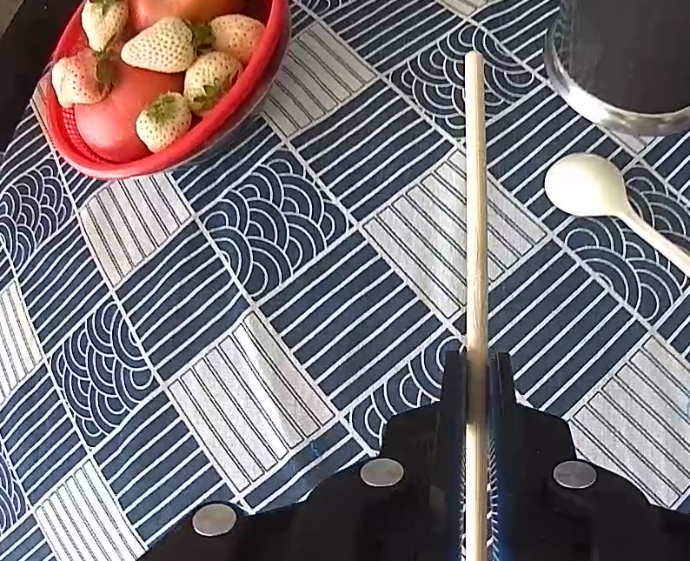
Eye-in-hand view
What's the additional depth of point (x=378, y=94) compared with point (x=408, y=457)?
23.1 cm.
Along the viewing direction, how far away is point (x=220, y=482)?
27.2 cm.
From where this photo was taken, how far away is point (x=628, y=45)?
22.3 cm.
